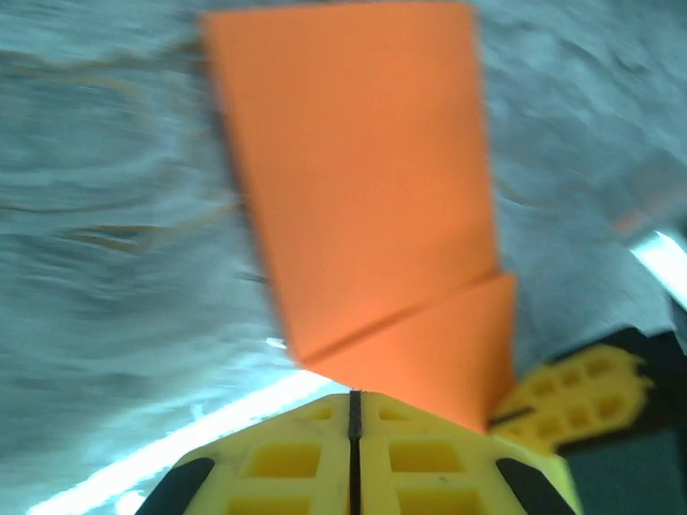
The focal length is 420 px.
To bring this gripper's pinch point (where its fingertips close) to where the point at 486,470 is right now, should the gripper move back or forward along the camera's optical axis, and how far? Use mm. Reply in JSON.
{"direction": "back", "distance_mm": 34}

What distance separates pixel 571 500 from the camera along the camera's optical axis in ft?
0.489

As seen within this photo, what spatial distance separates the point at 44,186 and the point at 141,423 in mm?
64

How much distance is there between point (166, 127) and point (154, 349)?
0.190ft

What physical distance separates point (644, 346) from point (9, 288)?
19.7cm

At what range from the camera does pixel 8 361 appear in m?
0.094

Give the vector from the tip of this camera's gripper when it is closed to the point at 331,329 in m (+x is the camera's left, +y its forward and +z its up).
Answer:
(0.007, 0.043, 0.012)

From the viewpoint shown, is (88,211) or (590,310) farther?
(590,310)

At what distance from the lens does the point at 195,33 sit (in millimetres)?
109

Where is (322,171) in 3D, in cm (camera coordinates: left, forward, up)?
(0.8, 12.9, 2.7)

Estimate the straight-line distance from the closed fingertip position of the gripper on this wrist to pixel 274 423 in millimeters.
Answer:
25

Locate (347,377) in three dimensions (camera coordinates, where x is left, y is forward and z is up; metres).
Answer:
(0.001, 0.140, -0.040)

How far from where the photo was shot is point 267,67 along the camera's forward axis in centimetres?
11.8

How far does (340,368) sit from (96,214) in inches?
3.31

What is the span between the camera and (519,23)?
0.558ft

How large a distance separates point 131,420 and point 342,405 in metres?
0.063

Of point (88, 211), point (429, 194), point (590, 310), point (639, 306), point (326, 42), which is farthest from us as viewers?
point (639, 306)

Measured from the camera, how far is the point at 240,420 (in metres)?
0.124

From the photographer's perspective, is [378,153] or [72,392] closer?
[72,392]

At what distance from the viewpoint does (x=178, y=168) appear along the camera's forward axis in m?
0.109

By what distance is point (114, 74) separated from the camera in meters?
0.100

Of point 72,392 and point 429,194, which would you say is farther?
point 429,194

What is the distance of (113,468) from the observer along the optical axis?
10.8 cm

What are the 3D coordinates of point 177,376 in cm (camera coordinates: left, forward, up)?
(4.7, 11.4, -3.2)

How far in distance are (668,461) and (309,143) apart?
14.7 centimetres

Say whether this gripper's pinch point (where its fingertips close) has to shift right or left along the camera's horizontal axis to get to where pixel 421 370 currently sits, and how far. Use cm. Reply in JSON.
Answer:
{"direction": "right", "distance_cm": 2.6}

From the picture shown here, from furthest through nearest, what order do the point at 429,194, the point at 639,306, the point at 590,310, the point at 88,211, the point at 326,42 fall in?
the point at 639,306 → the point at 590,310 → the point at 429,194 → the point at 326,42 → the point at 88,211
